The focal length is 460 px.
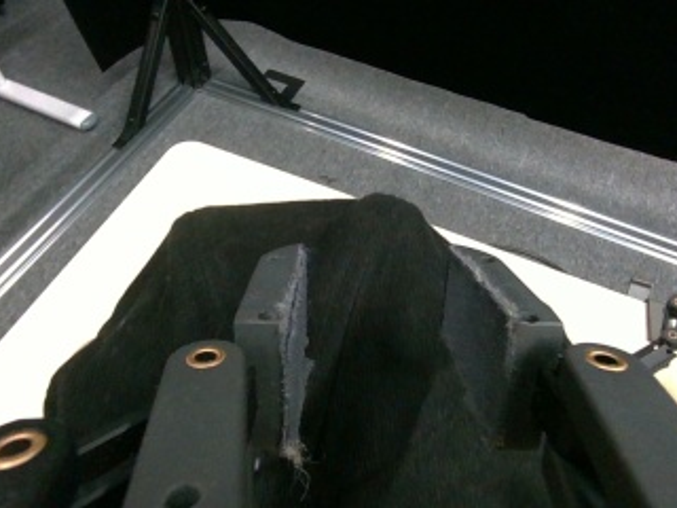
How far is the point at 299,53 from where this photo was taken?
1784mm

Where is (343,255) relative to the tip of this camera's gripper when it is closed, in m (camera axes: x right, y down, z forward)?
(-0.007, -0.007, 0.067)

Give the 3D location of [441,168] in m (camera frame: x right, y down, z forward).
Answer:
(0.339, -0.283, 1.521)

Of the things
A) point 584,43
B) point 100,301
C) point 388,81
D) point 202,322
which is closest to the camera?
point 202,322

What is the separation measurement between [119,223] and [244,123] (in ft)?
3.90

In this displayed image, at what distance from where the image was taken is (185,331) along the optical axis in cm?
15.3

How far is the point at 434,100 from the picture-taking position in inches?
66.92

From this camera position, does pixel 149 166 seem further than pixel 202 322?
Yes

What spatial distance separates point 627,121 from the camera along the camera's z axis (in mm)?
1430

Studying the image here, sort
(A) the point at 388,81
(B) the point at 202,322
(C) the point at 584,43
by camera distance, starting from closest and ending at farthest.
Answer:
(B) the point at 202,322 < (C) the point at 584,43 < (A) the point at 388,81

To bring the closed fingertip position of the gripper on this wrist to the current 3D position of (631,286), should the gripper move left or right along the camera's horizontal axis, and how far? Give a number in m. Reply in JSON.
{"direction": "right", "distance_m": 0.839}

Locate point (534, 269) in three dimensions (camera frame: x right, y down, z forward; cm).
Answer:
(18.9, 1.5, 44.3)

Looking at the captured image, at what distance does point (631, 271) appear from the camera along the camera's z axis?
4.457 ft

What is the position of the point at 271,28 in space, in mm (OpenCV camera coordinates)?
(-244, -825, 1674)

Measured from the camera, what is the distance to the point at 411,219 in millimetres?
197

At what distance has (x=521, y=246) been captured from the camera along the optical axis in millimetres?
1376

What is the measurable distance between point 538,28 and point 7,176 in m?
1.56

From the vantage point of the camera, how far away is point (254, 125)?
5.115 feet

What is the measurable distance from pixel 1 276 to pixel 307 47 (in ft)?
4.32

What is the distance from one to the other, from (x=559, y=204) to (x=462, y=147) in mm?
369

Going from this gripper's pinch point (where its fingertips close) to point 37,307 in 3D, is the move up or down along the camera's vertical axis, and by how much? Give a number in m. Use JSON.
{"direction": "down", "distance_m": 0.040}

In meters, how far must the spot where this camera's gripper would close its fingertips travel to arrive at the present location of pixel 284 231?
0.09

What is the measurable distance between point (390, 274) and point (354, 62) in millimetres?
1776

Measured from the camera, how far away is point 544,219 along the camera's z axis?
1.44 meters

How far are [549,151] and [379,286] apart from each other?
1.64 metres

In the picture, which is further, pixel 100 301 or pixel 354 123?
pixel 354 123

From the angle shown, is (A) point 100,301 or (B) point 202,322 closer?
(B) point 202,322
